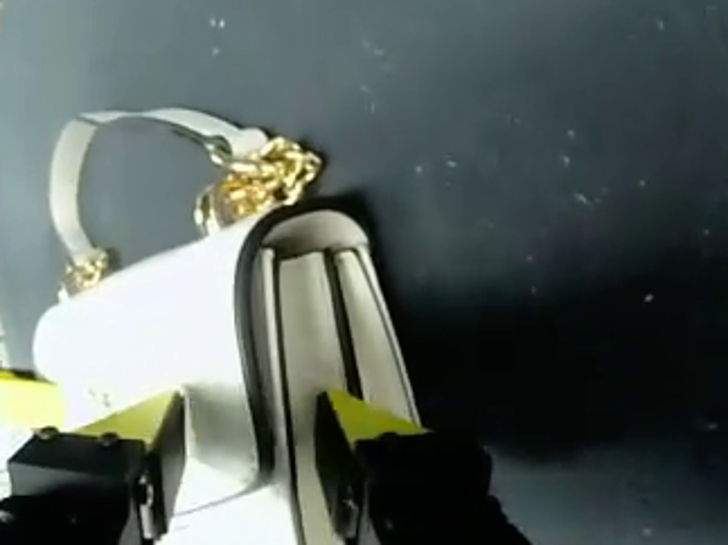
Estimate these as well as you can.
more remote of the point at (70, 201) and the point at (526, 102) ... the point at (70, 201)
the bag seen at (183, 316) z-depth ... 10.9 centimetres
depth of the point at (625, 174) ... 8.4 centimetres
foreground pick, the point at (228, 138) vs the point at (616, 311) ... the point at (616, 311)
